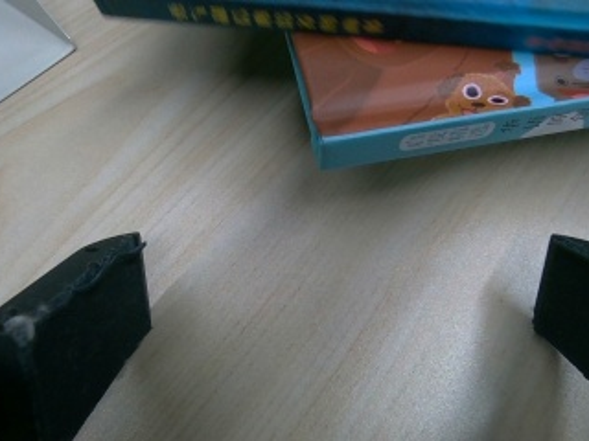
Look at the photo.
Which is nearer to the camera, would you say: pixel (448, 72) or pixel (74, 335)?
Pixel (74, 335).
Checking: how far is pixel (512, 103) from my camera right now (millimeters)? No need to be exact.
It's about 81 mm away.
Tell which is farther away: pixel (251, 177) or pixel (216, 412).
Pixel (251, 177), by depth.
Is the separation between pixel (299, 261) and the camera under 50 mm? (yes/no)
No
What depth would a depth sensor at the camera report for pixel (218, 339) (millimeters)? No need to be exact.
93 mm, roughly.
